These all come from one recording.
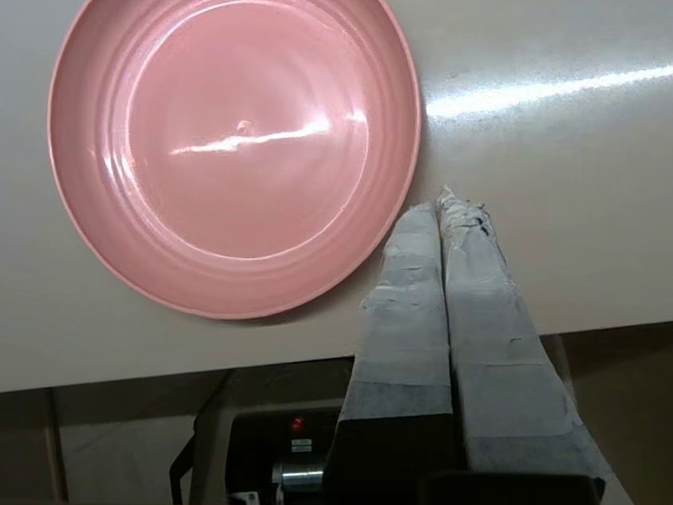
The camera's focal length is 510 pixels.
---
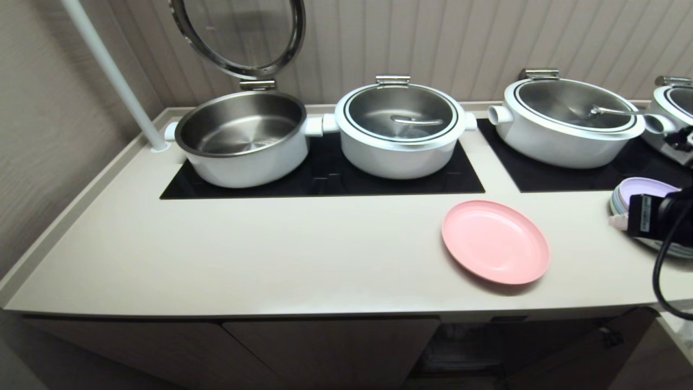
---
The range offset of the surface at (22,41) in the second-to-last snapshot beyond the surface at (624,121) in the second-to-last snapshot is 3 inches.
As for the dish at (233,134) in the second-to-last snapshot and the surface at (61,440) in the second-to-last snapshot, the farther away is the surface at (61,440) in the second-to-last snapshot.
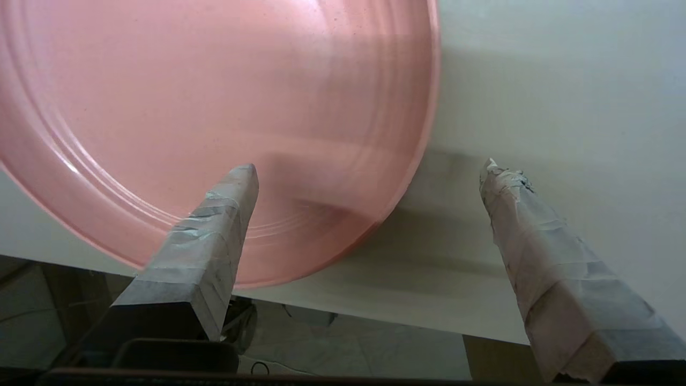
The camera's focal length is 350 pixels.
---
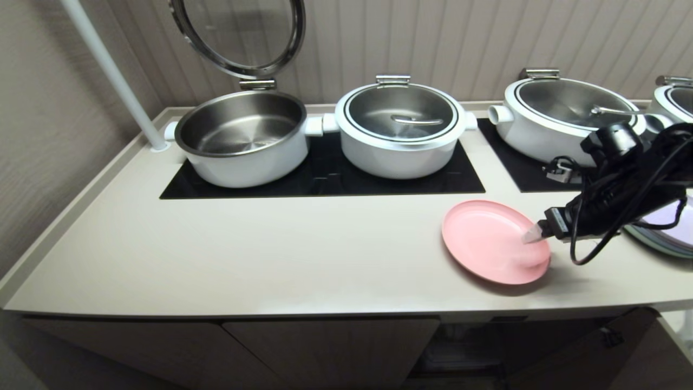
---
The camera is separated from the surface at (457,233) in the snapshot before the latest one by 6 inches.
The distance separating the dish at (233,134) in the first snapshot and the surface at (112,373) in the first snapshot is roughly 6 inches.
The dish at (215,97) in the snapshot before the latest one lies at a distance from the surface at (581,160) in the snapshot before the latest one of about 6 inches.
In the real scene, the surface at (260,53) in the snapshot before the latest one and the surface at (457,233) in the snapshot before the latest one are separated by 5 inches, point to point.
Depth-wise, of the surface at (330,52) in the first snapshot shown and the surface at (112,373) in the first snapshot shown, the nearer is the surface at (330,52) in the first snapshot shown.
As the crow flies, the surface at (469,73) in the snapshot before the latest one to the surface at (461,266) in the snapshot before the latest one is 4 inches.
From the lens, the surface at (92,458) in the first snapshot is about 55 inches away.
